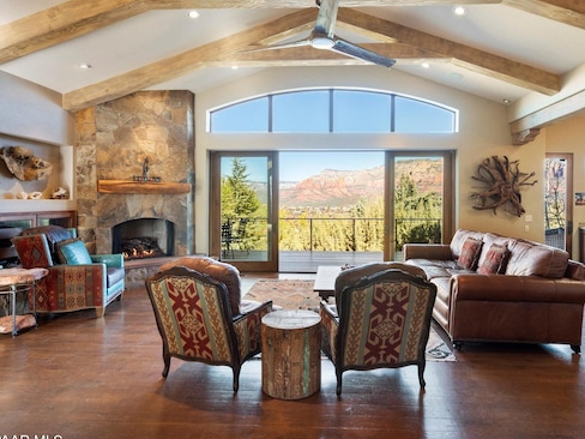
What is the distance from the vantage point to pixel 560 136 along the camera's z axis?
6.64m

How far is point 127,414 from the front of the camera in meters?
2.67

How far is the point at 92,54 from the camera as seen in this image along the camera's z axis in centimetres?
504

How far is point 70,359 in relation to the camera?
359 cm

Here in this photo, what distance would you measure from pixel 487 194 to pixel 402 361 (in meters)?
4.88

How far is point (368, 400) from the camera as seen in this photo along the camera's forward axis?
2.68 m

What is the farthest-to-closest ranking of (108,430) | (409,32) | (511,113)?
(511,113), (409,32), (108,430)

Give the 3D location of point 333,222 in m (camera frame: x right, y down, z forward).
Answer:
(1.05, 0.06, 9.01)

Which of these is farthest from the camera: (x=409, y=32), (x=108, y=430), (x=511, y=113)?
(x=511, y=113)

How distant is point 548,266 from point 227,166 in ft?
18.9

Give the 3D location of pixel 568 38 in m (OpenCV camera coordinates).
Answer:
(3.13, -2.05, 3.78)

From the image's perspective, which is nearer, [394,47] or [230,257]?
[394,47]

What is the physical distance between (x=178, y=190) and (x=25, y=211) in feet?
7.00

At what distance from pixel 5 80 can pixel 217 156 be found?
129 inches

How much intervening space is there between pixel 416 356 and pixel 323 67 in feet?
18.6

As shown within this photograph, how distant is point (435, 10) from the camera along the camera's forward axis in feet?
13.6

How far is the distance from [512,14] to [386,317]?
144 inches

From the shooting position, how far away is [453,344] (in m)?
3.55

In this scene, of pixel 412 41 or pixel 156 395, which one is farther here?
pixel 412 41

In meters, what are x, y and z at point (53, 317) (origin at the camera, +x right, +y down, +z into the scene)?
(-2.93, 1.20, 4.87)

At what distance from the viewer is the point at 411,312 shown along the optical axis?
264 cm

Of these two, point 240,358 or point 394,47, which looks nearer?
point 240,358

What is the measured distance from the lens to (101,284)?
15.6 feet
